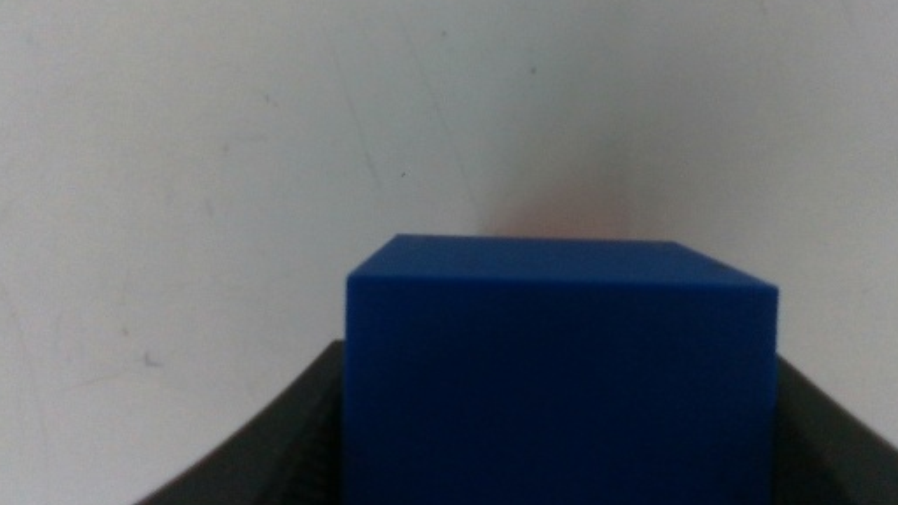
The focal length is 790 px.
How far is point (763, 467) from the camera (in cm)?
10.1
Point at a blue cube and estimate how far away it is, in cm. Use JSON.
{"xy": [560, 362], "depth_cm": 10.6}
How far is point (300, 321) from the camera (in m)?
0.246
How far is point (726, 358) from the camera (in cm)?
10.8
